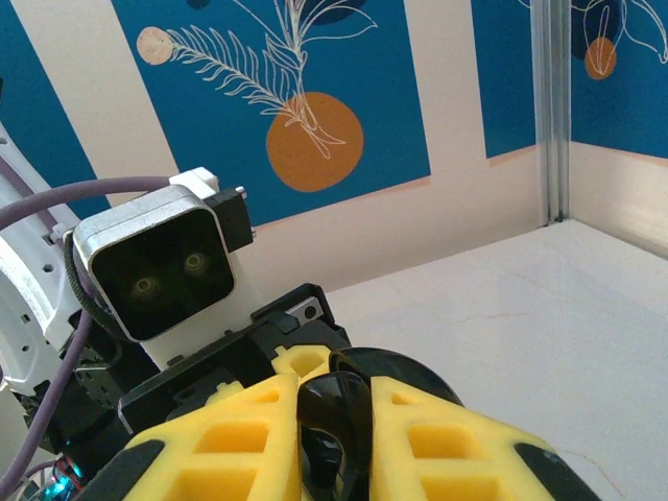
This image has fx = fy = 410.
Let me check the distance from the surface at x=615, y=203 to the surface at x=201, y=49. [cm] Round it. 69 cm
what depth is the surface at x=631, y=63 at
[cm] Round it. 56 cm
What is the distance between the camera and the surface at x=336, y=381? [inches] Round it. 3 in
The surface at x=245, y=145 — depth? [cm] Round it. 66 cm
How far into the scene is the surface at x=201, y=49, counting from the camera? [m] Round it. 0.60 m
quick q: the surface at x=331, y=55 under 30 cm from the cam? no
